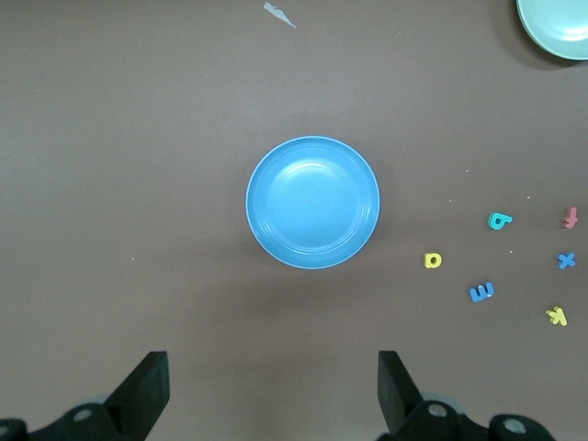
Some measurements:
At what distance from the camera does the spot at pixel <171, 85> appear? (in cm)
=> 51.8 centimetres
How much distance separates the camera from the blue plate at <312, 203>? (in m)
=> 0.542 metres
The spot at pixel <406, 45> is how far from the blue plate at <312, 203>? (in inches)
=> 10.4 inches
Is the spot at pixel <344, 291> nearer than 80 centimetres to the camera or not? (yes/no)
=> yes
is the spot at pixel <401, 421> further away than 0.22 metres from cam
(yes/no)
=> no
